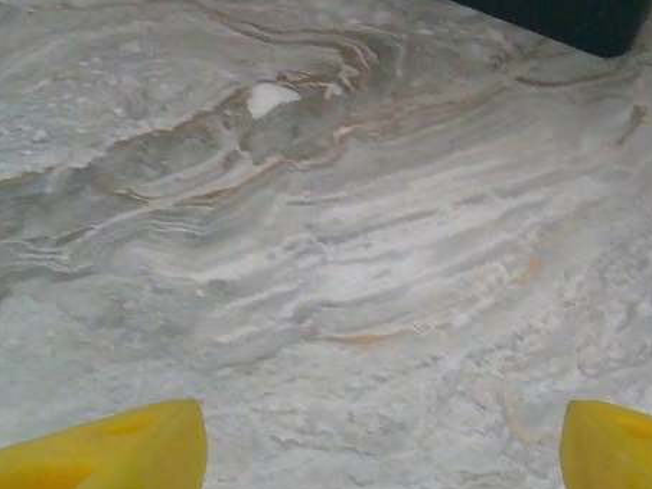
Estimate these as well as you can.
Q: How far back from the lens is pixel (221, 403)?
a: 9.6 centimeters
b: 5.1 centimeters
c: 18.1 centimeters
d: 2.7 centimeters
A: c: 18.1 centimeters
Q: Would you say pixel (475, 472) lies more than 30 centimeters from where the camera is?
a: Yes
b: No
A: b: No
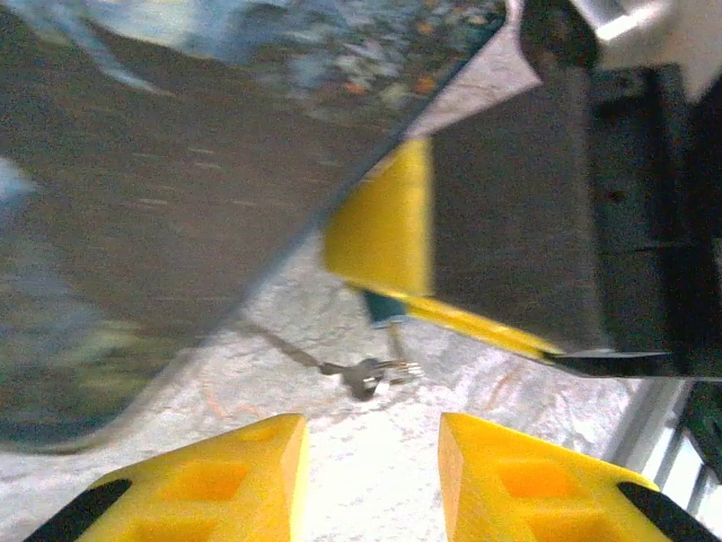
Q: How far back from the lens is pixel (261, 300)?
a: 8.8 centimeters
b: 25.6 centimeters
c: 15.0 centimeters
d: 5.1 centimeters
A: c: 15.0 centimeters
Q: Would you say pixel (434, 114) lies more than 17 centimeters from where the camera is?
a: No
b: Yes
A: b: Yes
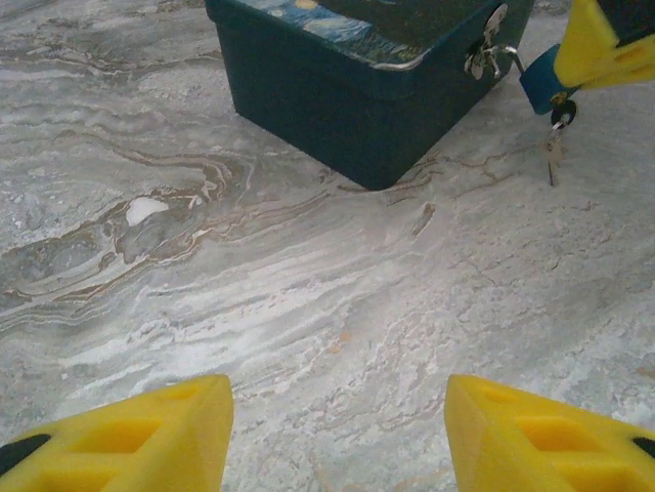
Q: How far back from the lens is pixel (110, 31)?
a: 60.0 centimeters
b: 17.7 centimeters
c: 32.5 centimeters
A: c: 32.5 centimeters
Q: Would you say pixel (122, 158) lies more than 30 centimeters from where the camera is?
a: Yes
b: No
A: b: No
